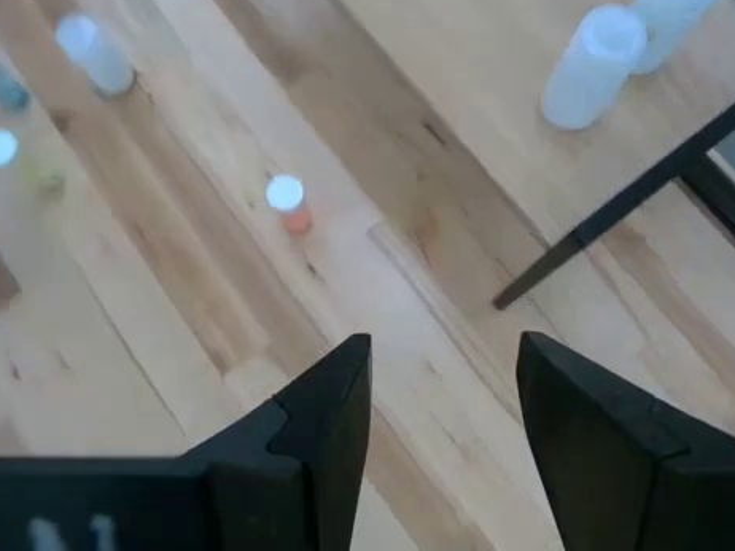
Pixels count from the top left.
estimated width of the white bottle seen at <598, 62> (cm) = 3.1
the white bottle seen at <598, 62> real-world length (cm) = 6.4
